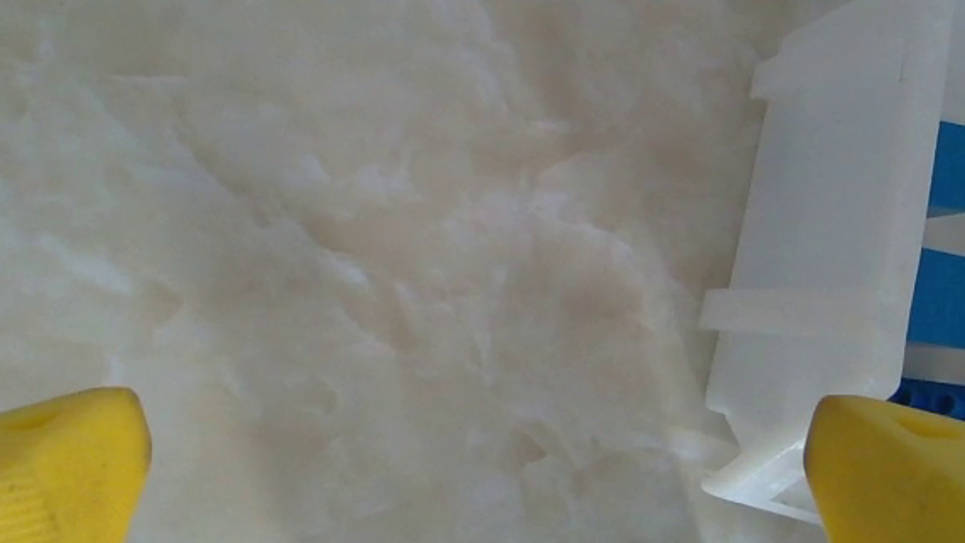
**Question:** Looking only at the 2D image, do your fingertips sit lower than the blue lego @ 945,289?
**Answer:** yep

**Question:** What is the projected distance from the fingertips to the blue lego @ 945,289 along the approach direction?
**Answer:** 11.7cm

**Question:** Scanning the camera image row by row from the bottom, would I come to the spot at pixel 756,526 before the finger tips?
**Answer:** yep

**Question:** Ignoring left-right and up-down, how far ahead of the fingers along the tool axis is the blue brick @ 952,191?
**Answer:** 13.9cm

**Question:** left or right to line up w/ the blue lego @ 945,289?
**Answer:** right

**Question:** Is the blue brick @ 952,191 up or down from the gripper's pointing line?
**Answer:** down

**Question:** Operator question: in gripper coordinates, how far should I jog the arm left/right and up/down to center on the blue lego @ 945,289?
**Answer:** right 15.9cm and down 5.8cm

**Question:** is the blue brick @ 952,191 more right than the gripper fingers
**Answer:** yep

